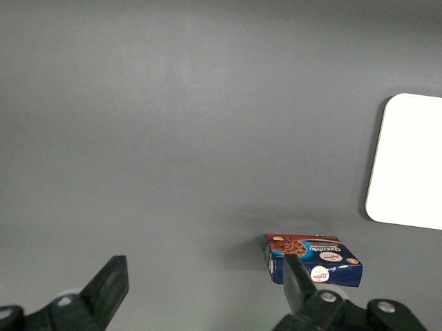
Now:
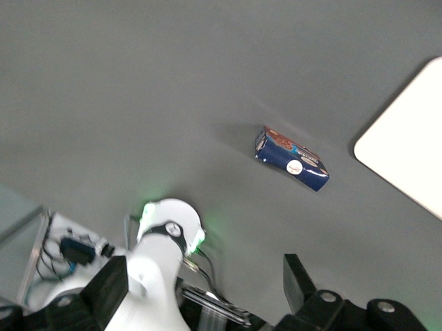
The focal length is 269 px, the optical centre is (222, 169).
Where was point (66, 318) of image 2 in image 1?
on the gripper
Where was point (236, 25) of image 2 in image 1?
out of view
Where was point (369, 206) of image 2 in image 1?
out of view
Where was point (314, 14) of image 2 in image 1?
out of view
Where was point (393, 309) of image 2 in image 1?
on the gripper
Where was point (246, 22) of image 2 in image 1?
out of view
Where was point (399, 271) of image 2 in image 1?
out of view
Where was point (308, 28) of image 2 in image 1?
out of view
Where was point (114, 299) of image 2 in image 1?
on the gripper
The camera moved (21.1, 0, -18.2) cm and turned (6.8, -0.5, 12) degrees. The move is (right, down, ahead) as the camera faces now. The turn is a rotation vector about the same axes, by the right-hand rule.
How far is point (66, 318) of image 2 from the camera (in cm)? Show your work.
Match in image 1: it moves with the camera, so can't triangulate
Estimated depth ≈ 9.2 cm
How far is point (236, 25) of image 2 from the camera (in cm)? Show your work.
Match in image 1: out of view, so can't triangulate
Estimated depth ≈ 49.0 cm
